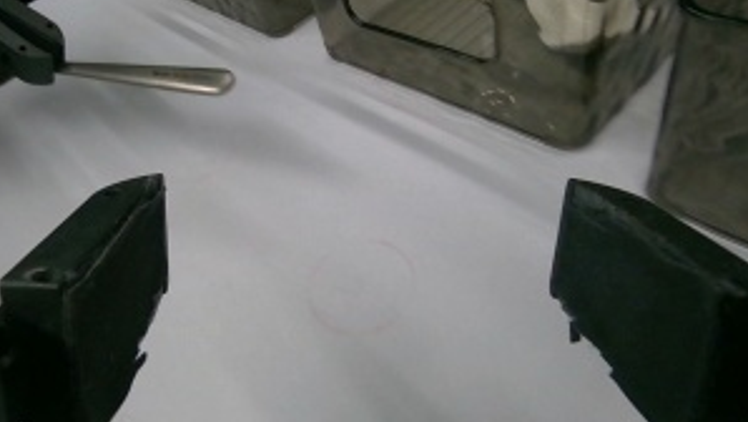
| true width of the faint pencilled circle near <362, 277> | 3.7 cm. |
